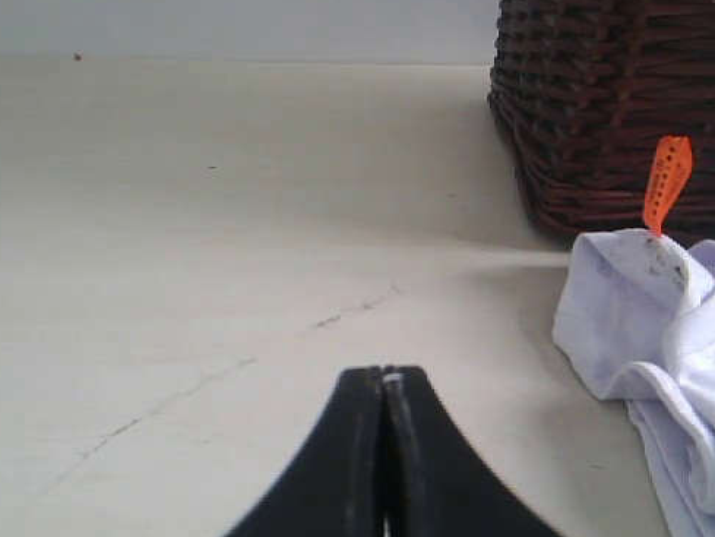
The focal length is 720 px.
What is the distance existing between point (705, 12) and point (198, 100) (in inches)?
15.47

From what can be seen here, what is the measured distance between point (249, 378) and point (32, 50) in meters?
0.46

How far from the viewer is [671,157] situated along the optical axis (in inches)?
14.51

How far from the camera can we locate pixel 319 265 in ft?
1.39

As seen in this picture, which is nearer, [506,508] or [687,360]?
[506,508]

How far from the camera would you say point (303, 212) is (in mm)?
468

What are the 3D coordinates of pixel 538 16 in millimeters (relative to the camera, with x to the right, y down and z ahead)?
(114, -158, 444)

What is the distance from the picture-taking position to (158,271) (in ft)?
1.37

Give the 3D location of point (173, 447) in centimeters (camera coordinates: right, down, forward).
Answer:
(-8.0, 7.8, 32.3)

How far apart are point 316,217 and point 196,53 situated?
279 mm

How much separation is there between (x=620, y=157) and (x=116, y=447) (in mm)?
296

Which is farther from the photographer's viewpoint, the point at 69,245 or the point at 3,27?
the point at 3,27

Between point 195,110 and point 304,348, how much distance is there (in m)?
0.29

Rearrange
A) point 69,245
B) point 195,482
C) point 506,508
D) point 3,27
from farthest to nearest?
point 3,27, point 69,245, point 195,482, point 506,508

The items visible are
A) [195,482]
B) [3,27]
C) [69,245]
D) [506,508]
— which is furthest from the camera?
[3,27]

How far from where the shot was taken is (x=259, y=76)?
637 mm

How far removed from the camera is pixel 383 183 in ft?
1.63

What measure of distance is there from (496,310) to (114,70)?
1.405 feet

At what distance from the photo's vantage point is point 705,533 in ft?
0.96

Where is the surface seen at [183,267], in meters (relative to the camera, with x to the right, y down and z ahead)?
(-0.101, -0.001, 0.421)

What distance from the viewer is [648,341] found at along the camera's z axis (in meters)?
0.35

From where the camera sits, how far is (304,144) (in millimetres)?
540
